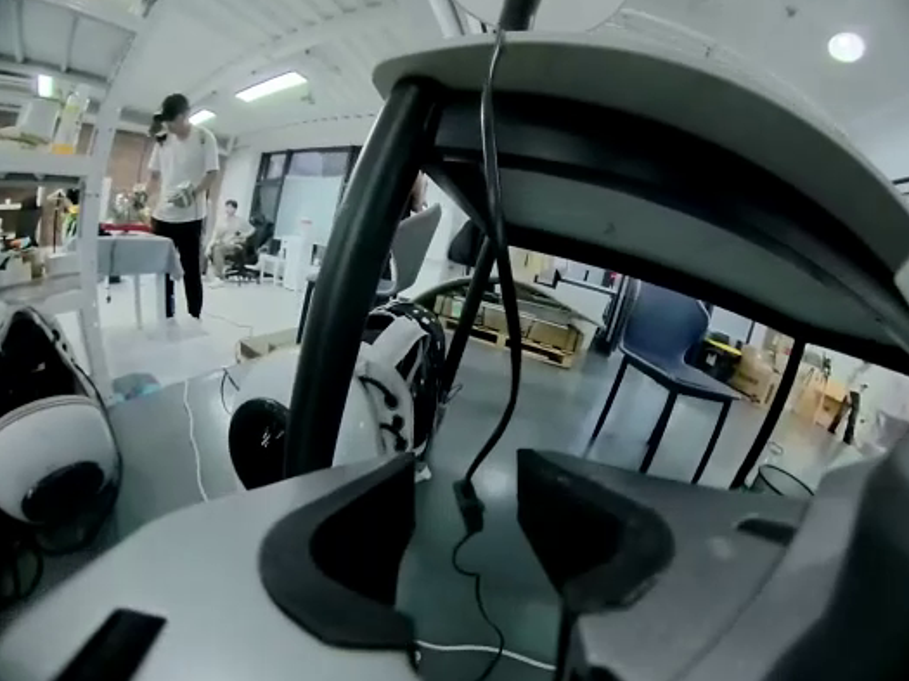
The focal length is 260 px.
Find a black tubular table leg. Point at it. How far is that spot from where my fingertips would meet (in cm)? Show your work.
Where the fingertips would meet: at (484, 446), depth ≈ 11.0 cm
Black tubular table leg: at (388, 162), depth ≈ 15.8 cm
Forward = object depth − fingertip depth = 15.8 − 11.0 = 4.8 cm
Right of the fingertips ≈ -6.1 cm
Down from the fingertips ≈ -16.6 cm
Total distance = √(forward² + right² + down²) = √(4.8² + (-6.1)² + (-16.6)²) = 18.3 cm
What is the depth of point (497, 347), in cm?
214.3
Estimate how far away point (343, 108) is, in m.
2.915
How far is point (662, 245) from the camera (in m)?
0.402
